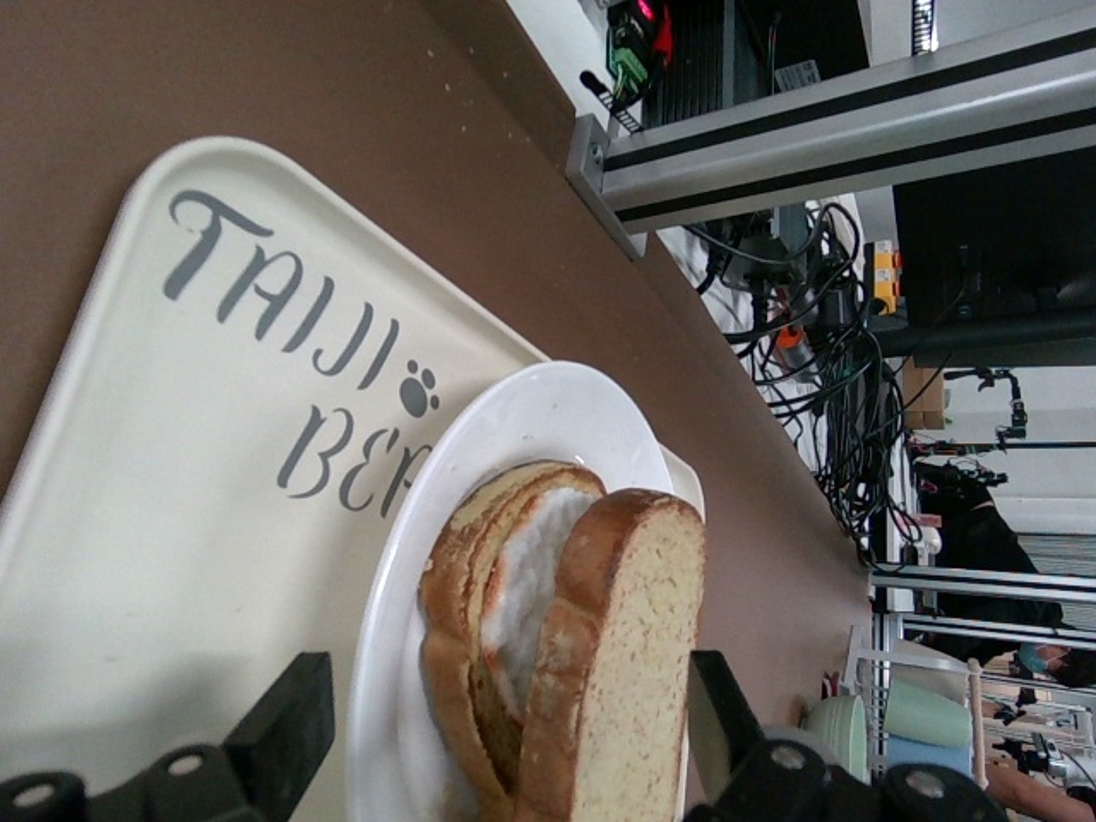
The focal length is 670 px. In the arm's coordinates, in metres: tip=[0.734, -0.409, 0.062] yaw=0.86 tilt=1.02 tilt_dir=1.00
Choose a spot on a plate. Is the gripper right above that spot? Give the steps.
Plate: pixel (557, 410)
Going straight down, the gripper lands at: (386, 643)
Gap right in the picture ≈ 0.089 m
Gap up in the picture ≈ 0.069 m
Picture right, in the arm's axes = (cos(yaw), sin(yaw)) = (cos(0.86), sin(0.86)) = (0.652, 0.758)
Picture up, in the arm's axes = (-sin(yaw), cos(yaw)) = (-0.758, 0.652)
Move = gap right × picture right + gap up × picture up = 0.089 × (0.652, 0.758) + 0.069 × (-0.758, 0.652) = (0.006, 0.112) m
New position = tip + move = (0.734, -0.409) + (0.006, 0.112) = (0.740, -0.297) m
Length of the move = √(0.006² + 0.112²) = 0.112 m
Lined up (within 0.02 m)? 0.112 ≥ 0.02, so no
